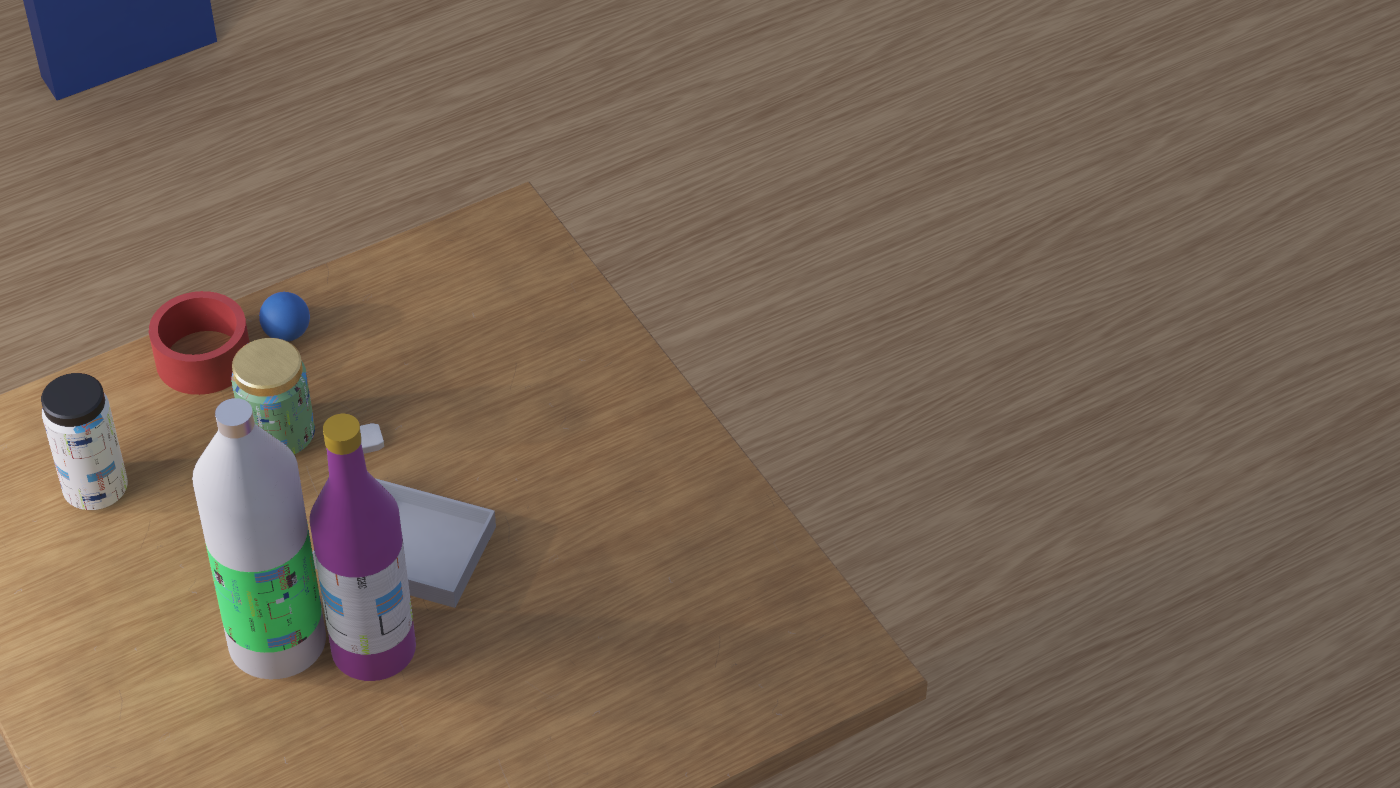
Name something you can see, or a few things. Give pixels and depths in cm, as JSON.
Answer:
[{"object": "jar", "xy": [83, 441], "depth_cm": 249.7}, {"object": "bottle", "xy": [259, 547], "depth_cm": 230.8}]

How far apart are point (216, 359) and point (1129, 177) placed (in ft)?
5.52

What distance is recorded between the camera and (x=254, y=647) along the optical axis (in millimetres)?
2413

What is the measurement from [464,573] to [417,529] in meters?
0.08

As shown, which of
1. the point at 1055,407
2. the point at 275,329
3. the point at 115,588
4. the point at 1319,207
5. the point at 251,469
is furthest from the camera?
the point at 1319,207

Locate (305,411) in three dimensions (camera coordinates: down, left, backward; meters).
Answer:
(0.017, 0.372, -2.591)

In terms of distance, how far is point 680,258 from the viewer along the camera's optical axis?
12.461 ft

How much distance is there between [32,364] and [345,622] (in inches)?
56.16

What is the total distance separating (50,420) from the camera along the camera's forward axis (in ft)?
8.16

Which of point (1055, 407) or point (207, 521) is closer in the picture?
point (207, 521)

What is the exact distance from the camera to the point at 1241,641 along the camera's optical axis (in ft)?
11.03

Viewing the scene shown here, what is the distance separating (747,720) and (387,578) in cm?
34.2

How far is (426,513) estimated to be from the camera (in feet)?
8.43

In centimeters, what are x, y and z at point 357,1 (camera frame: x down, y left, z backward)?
(-59.5, 51.9, -415.9)

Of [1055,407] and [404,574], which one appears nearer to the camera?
[404,574]

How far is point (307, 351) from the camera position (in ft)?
8.89

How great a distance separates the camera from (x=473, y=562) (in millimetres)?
2520

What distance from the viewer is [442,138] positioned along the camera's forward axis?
395.8 cm
